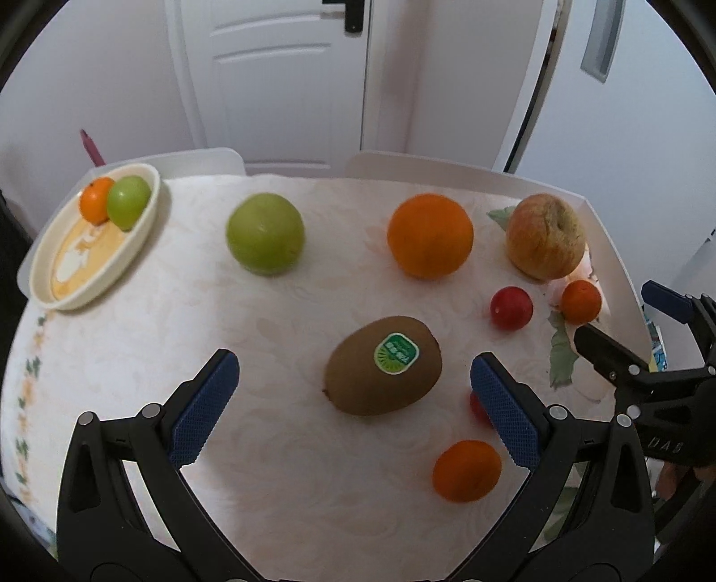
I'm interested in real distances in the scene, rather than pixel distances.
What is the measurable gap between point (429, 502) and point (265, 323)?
15.0cm

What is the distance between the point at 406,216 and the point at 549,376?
0.508ft

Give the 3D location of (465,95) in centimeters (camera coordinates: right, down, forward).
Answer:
(19.1, -31.2, 37.9)

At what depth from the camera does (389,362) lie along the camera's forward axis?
4.83 inches

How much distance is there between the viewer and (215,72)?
78.8 cm

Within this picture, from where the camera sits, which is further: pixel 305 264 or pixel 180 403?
pixel 305 264

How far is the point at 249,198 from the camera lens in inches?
6.65

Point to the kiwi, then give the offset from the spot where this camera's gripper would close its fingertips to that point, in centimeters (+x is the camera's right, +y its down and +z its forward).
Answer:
[382,365], offset (1.3, 0.7, -0.8)

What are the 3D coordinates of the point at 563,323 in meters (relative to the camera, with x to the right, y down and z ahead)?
(0.170, 0.040, 0.176)

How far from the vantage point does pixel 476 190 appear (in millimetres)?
246

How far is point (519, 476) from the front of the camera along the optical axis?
11.2cm

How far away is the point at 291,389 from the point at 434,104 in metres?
0.721

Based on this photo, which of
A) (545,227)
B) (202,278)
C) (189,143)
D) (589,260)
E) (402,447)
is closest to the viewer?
(402,447)

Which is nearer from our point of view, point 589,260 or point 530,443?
point 530,443

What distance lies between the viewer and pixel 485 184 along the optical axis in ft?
0.779

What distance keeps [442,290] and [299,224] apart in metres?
0.110

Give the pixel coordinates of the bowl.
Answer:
(43, 273)

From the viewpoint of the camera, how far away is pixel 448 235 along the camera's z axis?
164 mm

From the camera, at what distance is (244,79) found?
836 mm
